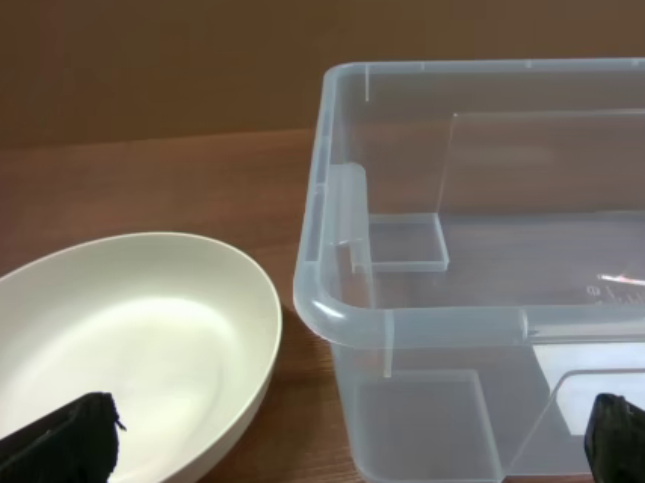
Query: The gripper tips — how far from the cream bowl at (82, 356)?
Result: I estimate 11.0 in.
